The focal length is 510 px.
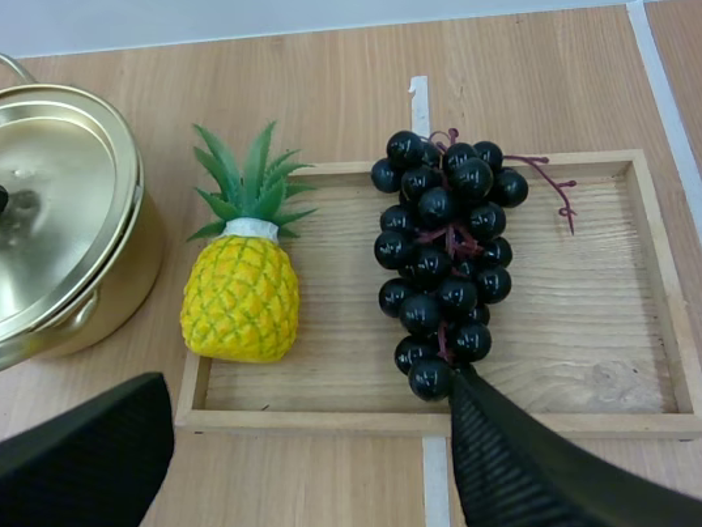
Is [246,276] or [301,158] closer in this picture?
[246,276]

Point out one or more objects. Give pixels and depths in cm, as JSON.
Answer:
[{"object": "tray", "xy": [561, 370], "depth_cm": 26.0}, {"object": "pineapple", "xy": [241, 294], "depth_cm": 24.3}]

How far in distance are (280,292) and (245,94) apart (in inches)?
7.86

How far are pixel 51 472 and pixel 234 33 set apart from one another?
40.3cm

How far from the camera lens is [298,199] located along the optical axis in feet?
1.081

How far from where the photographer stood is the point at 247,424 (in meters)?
0.259

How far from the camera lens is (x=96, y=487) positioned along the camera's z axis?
88mm

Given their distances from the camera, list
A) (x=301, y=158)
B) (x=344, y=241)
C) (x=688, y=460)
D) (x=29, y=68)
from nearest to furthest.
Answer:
(x=688, y=460), (x=344, y=241), (x=301, y=158), (x=29, y=68)

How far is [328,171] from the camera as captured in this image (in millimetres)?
317

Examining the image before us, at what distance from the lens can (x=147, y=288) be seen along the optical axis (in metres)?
0.320

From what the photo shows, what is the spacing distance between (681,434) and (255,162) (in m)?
0.257

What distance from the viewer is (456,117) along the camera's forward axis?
1.144ft

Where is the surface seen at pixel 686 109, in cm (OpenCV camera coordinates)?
(22.2, -10.2, 32.3)

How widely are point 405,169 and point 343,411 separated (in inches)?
5.32

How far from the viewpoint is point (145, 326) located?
31.8 centimetres

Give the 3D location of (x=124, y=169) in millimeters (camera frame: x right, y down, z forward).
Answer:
(-122, -51, 277)

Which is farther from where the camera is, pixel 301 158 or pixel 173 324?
pixel 301 158

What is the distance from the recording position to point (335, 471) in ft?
0.870
